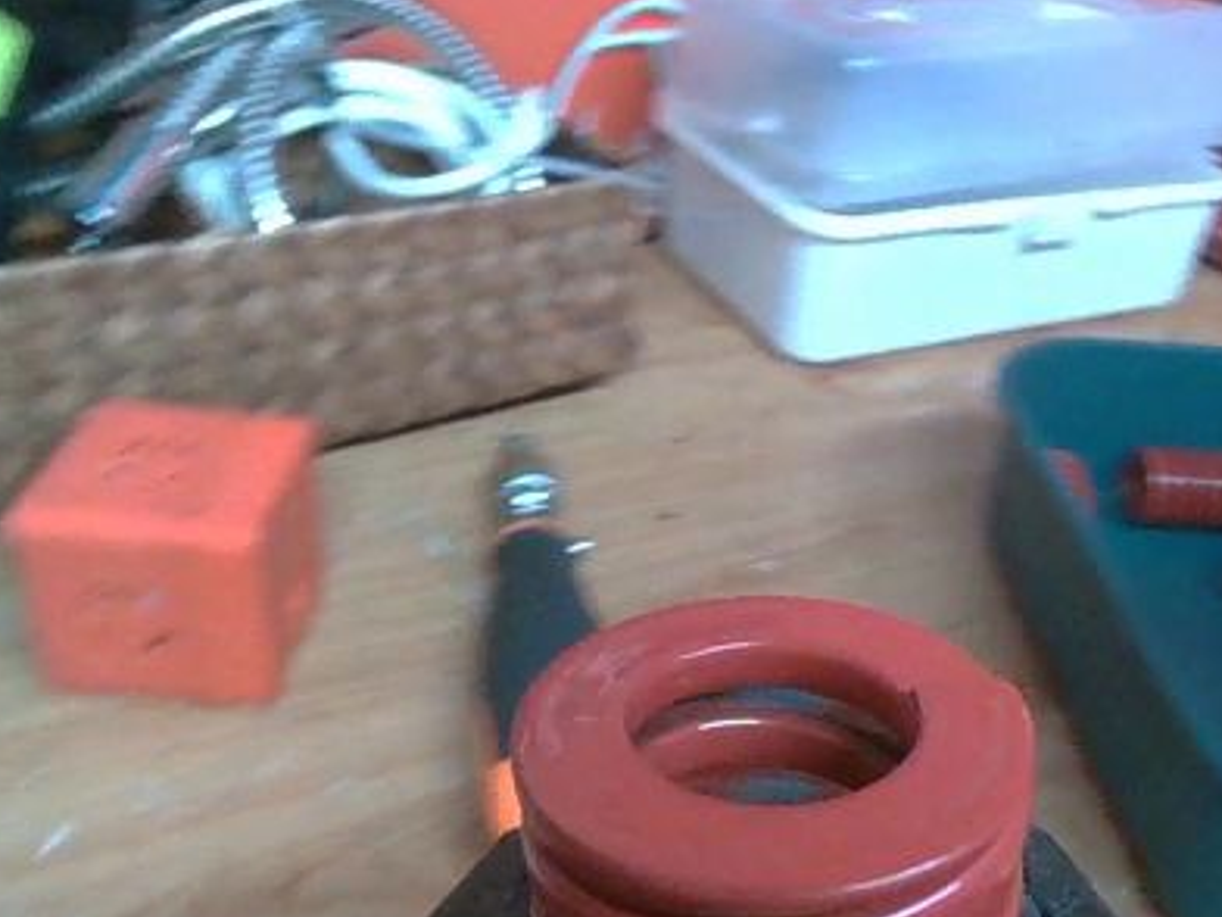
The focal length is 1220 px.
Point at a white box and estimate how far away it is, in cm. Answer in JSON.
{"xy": [833, 288], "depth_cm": 51.0}
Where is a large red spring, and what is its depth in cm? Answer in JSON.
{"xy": [833, 884], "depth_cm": 6.4}
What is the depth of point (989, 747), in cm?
7.5
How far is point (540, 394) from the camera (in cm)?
48.5
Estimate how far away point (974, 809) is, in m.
0.069
